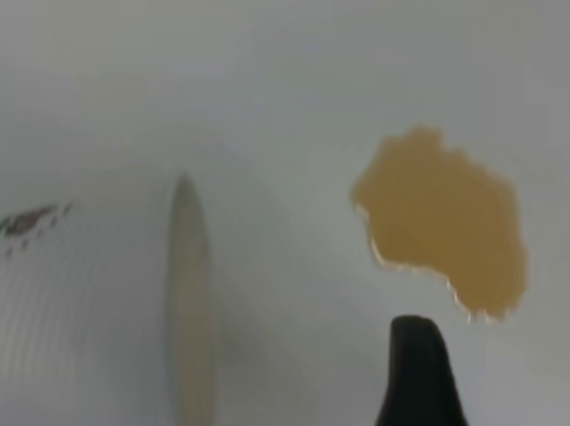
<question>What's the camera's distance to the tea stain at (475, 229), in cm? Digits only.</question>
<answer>31.3</answer>
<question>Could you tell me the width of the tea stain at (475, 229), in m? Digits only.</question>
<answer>0.055</answer>
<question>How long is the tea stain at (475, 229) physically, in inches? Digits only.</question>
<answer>3.2</answer>
